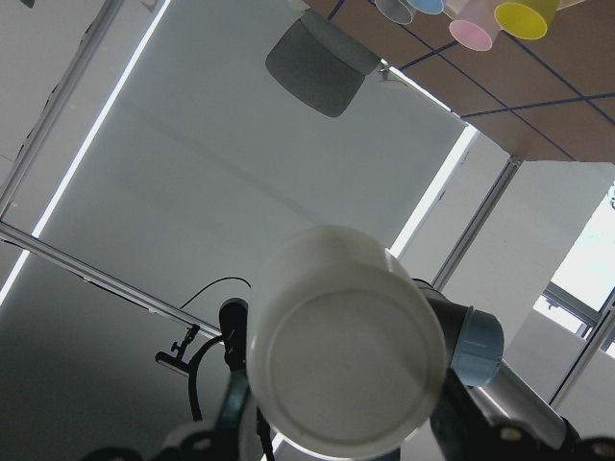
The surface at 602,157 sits 104.9 cm from the camera.
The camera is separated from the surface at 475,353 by 40.7 cm.
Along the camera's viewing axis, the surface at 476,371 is 41.1 cm out.
